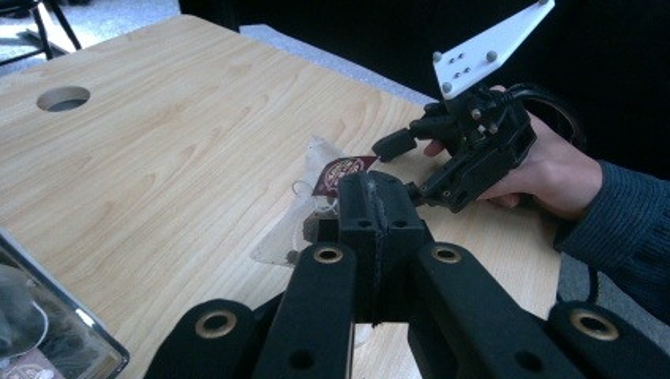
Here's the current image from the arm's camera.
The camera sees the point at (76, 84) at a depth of 391 mm.
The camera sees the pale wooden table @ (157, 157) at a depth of 329 mm.
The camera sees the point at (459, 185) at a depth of 261 mm.
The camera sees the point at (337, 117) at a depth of 402 mm.
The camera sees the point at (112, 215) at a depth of 281 mm.
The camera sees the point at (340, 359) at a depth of 49 mm.
